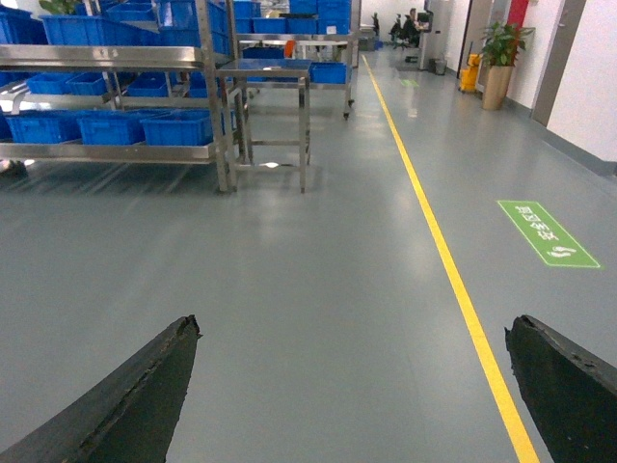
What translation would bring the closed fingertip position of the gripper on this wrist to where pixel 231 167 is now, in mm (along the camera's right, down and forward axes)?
(-565, -507, 2475)

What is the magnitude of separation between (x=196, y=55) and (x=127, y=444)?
2.391 m

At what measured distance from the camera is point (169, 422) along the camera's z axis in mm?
85

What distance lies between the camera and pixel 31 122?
236.5cm

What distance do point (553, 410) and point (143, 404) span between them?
0.280 ft

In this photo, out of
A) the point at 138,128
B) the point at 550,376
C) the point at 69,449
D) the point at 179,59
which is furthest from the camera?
the point at 138,128

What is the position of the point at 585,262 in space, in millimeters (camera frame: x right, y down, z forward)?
(1328, 111, 1899)

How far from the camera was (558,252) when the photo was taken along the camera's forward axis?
199.2 cm

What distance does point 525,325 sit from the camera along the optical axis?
0.095 metres

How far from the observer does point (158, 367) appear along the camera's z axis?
0.078m

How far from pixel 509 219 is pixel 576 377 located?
2.494 meters

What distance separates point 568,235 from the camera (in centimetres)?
213.4

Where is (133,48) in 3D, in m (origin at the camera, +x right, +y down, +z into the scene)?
(-0.984, -1.037, 2.086)

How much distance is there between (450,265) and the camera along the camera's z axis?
1.886 meters

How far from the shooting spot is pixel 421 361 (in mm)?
1370

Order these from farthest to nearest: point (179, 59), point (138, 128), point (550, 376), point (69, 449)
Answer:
point (138, 128)
point (179, 59)
point (550, 376)
point (69, 449)

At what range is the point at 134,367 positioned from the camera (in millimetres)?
77

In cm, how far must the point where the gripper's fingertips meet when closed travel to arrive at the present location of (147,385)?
5.0

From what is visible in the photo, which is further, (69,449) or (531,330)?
(531,330)

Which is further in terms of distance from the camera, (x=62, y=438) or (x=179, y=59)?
(x=179, y=59)

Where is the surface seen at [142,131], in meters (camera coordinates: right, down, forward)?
(-1.107, -0.694, 2.470)

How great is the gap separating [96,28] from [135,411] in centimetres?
261.6

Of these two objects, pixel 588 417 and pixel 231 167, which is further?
pixel 231 167

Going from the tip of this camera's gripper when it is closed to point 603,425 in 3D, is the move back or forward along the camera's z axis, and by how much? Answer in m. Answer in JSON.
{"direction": "back", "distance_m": 0.028}

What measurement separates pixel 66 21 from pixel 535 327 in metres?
2.663

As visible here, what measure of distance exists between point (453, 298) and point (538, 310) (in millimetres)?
339

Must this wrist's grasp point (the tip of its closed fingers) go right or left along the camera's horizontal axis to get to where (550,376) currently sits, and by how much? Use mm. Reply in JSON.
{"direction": "right", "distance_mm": 43}
